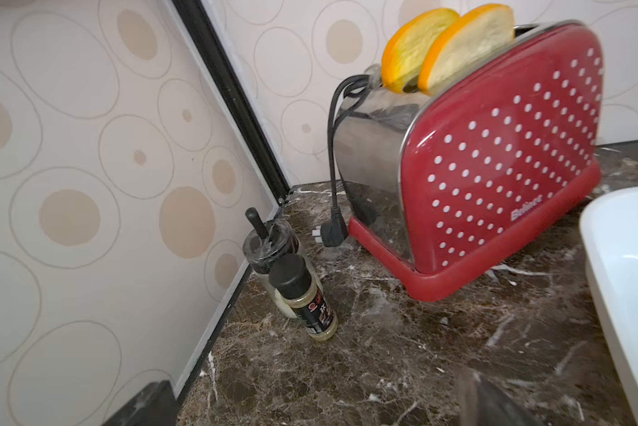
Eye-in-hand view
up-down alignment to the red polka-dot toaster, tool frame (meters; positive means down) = -0.01
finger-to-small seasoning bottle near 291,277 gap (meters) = 0.21
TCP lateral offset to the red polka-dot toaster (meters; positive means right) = 0.13
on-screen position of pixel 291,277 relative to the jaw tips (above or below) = above
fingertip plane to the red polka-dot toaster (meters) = 0.19
